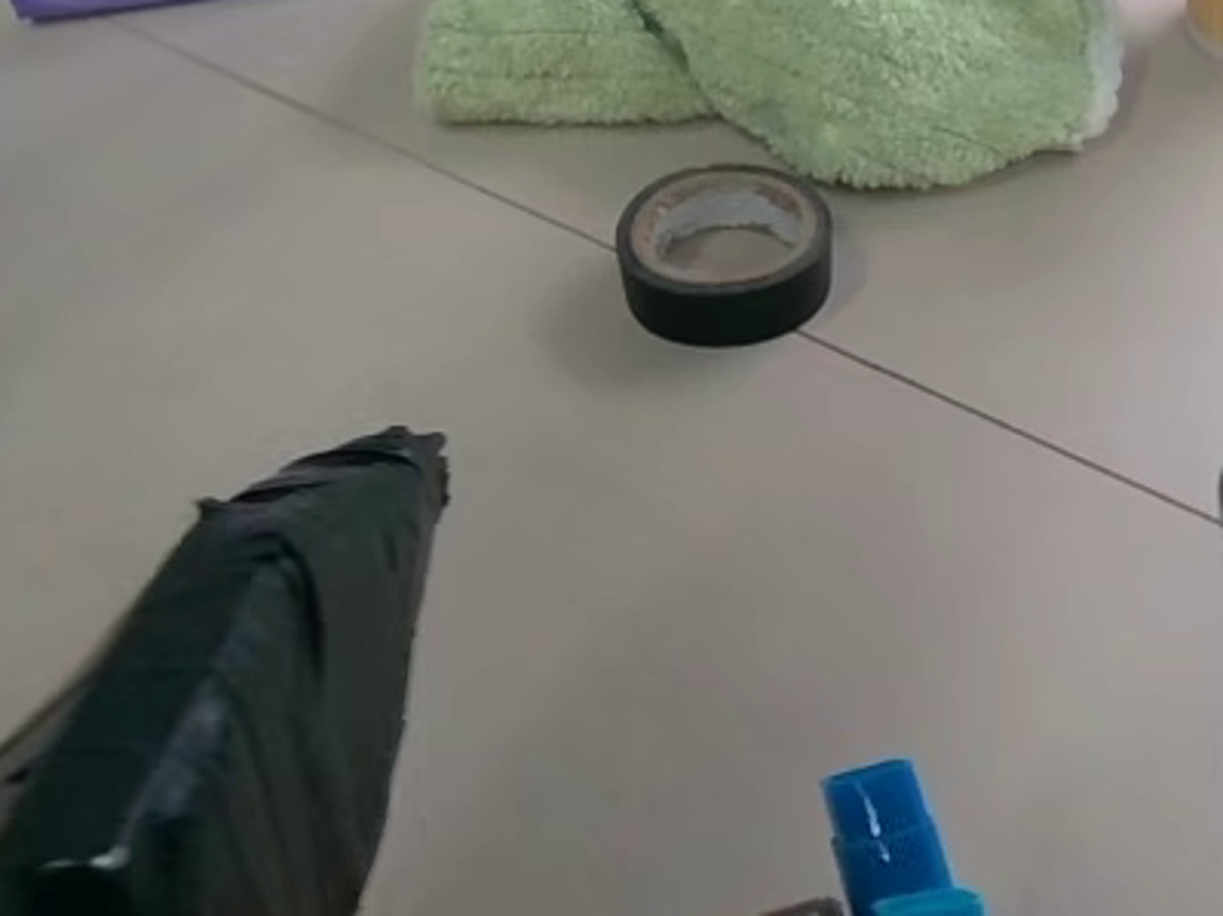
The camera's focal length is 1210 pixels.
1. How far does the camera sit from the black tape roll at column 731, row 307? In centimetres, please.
27.5 centimetres
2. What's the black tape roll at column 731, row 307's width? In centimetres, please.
4.9 centimetres
